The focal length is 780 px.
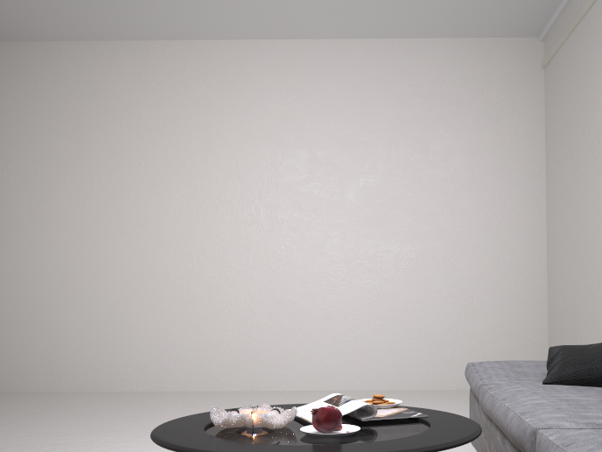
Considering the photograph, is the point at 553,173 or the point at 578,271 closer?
the point at 578,271

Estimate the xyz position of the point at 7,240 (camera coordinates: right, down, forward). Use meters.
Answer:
(-2.67, 0.14, 7.32)

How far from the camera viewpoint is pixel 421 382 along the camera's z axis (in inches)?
271

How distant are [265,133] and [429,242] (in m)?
1.80

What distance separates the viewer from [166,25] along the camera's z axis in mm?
6991

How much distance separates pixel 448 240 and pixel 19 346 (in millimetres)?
4012

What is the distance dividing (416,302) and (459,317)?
1.35 ft

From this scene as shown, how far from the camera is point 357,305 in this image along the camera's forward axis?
6.99 m

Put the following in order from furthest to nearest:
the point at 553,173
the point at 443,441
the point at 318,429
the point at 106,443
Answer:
1. the point at 553,173
2. the point at 106,443
3. the point at 318,429
4. the point at 443,441

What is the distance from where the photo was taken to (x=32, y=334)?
7215 mm

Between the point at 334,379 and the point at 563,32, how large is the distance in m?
3.55

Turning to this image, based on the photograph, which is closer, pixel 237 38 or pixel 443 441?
pixel 443 441

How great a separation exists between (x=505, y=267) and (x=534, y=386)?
4075 mm

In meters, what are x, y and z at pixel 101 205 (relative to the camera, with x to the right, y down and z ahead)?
(-1.82, -0.18, 7.27)

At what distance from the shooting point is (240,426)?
2.17 meters

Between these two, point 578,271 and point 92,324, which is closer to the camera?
point 578,271

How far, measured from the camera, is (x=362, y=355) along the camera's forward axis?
6942 mm

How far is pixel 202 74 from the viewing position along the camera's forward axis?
7.31m

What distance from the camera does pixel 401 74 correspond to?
23.5 ft

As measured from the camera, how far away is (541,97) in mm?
7028

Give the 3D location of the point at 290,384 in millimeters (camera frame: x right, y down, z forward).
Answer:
(-90, 1429, 6972)

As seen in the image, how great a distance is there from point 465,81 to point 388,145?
0.92 m

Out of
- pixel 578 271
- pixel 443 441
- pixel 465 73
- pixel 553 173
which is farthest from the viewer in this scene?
pixel 465 73
